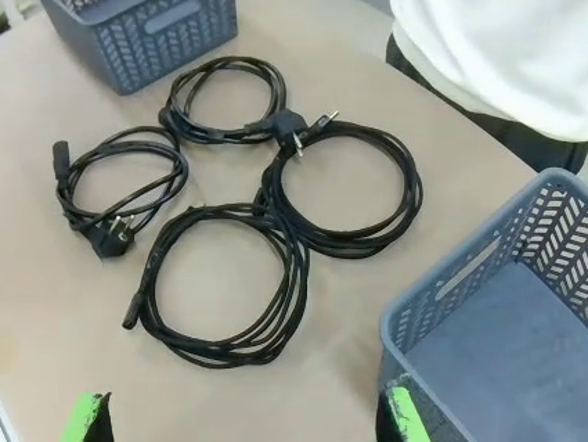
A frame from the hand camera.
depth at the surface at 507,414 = 384 mm
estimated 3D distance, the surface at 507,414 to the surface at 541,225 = 170 mm
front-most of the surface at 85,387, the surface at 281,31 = the surface at 85,387
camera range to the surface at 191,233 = 505 mm
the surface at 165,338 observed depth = 421 mm
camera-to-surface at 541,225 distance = 420 mm
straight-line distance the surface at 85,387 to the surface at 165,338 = 92 mm
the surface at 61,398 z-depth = 408 mm
